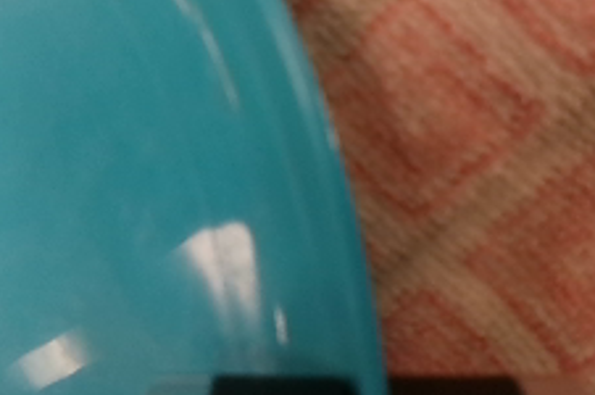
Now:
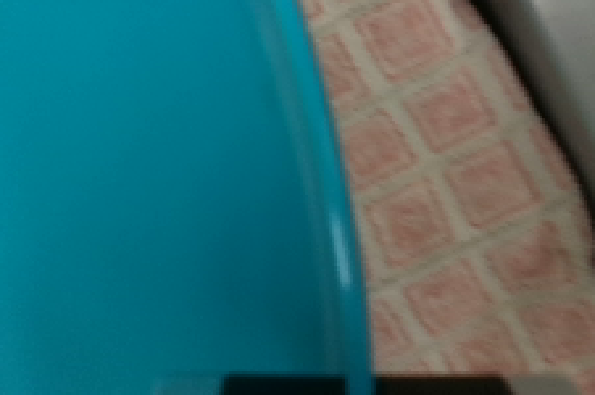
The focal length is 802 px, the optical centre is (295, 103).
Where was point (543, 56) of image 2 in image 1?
out of view
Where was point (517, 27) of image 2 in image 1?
out of view
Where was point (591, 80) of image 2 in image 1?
out of view
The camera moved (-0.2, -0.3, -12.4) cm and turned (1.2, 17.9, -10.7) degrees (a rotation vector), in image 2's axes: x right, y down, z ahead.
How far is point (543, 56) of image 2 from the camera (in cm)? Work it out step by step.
Same point in image 1: out of view, so can't triangulate
Estimated depth ≈ 17.5 cm
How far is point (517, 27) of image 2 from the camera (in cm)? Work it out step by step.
Same point in image 1: out of view, so can't triangulate
Estimated depth ≈ 18.1 cm
